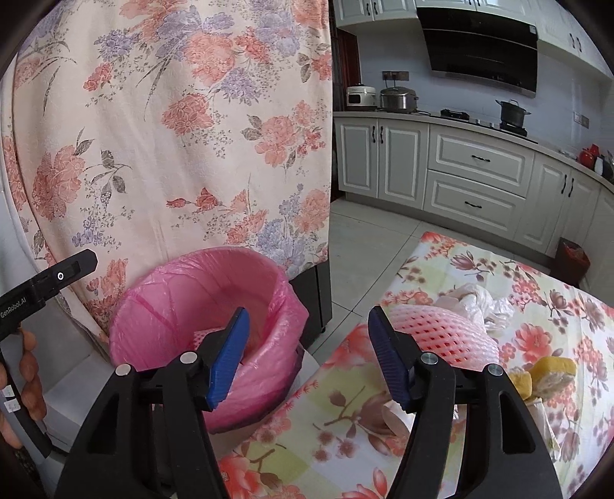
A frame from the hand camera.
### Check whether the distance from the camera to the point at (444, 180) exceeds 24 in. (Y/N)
Y.

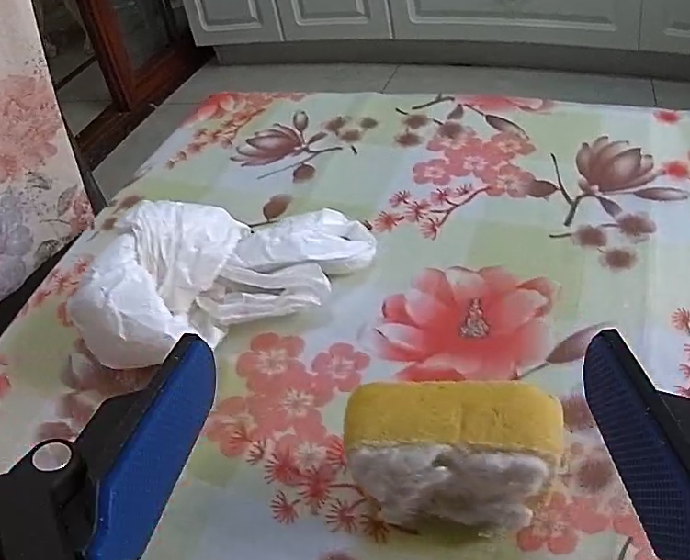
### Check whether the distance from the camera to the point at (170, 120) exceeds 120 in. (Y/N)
N.

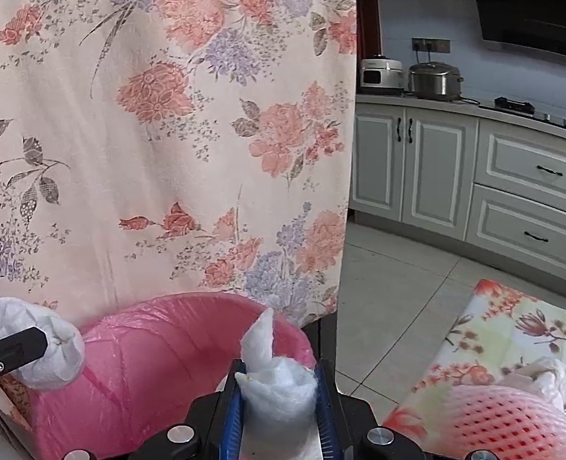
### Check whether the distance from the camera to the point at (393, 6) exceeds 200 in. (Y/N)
N.

